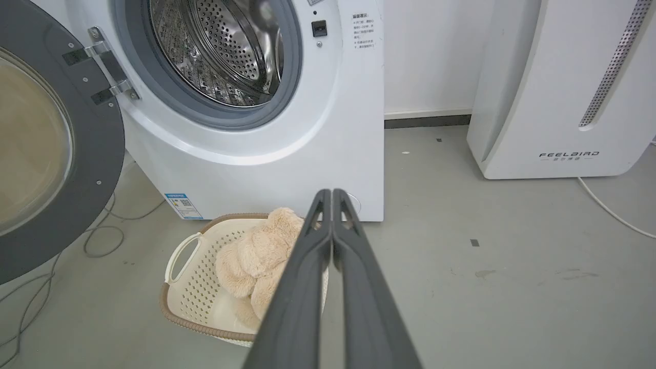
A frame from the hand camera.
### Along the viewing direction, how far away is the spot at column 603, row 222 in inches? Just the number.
23.0

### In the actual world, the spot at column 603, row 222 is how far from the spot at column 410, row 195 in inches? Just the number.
18.3

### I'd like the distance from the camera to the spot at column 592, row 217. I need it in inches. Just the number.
23.6

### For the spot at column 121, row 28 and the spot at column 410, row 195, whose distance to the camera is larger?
spot at column 410, row 195

